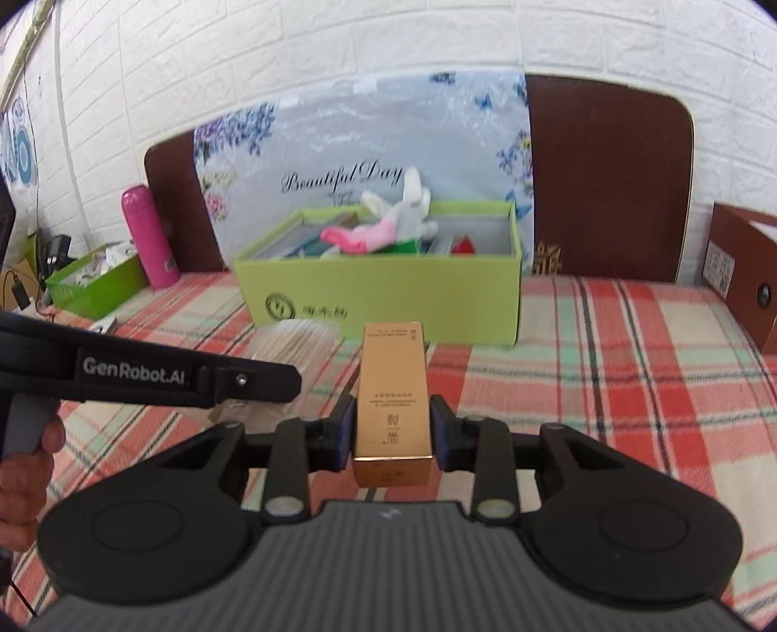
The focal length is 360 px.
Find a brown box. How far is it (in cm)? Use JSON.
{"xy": [392, 453], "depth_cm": 11.5}
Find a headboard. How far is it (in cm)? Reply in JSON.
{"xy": [611, 148], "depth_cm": 31.9}
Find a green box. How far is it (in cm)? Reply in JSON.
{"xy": [465, 299], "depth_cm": 29.4}
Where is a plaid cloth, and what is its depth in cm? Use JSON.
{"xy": [654, 372], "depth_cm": 25.0}
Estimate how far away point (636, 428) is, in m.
0.214
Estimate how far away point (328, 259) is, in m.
0.307
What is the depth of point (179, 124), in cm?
47.8
